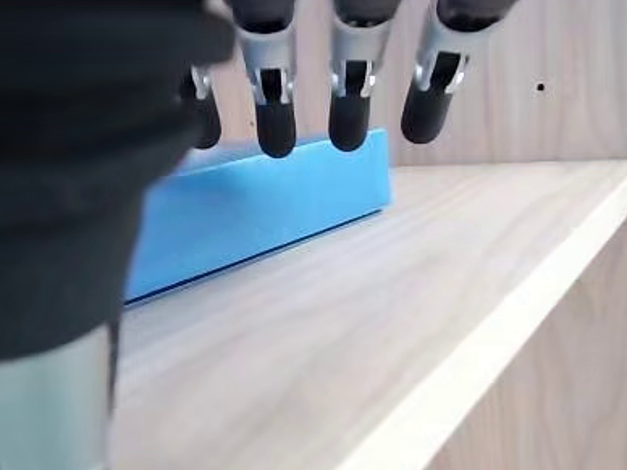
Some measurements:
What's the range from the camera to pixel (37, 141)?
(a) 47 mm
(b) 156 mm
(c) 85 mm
a

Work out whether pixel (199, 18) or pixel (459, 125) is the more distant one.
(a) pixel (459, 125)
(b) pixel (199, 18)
a

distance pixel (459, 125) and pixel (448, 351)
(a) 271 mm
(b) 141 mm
a

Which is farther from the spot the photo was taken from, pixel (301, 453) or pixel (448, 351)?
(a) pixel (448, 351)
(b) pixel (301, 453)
a

